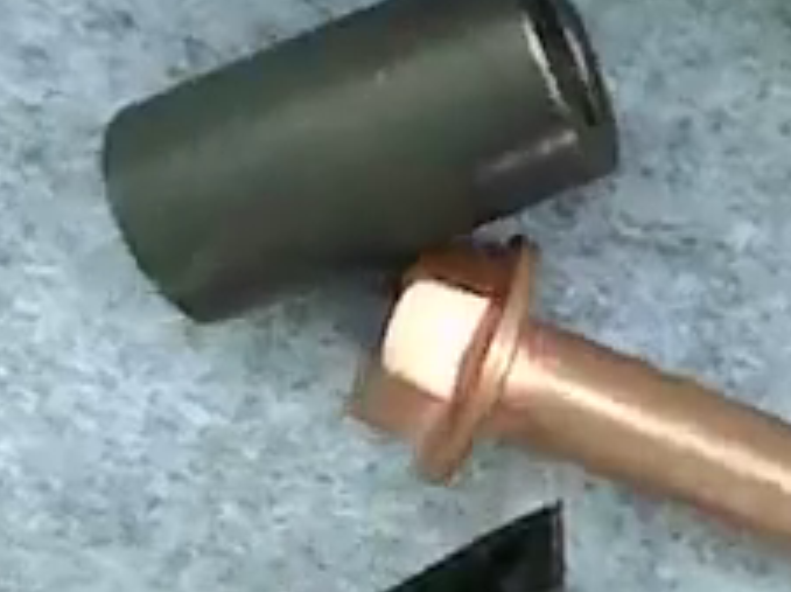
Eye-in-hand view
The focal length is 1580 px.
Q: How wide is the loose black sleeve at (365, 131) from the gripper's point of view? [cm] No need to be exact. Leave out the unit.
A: 2
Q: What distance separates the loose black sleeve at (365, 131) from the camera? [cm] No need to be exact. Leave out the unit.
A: 11
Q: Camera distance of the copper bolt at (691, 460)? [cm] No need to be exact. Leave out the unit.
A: 13
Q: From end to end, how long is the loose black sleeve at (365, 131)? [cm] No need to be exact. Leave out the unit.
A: 4
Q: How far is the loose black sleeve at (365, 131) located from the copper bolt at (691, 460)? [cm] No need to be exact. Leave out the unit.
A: 4
